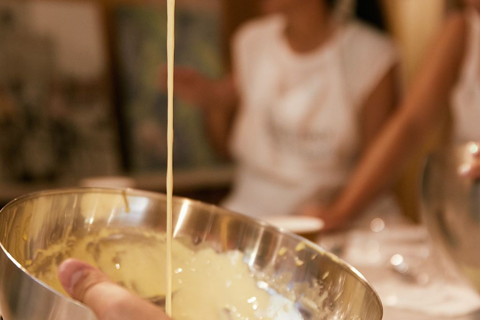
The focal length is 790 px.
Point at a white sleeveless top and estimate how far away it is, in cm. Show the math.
Location: (299, 112)
Endpoints: (255, 215), (350, 23)
Span in the image = √((350 - 255)² + (215 - 23)²) = 214 px
Physical span ≈ 50.0 cm
Depth = focal length × physical span / span in the image = 790 × 50.0 / 214 = 184.6 cm
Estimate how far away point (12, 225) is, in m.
0.884
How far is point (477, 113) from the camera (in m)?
1.496
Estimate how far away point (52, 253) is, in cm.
94.7
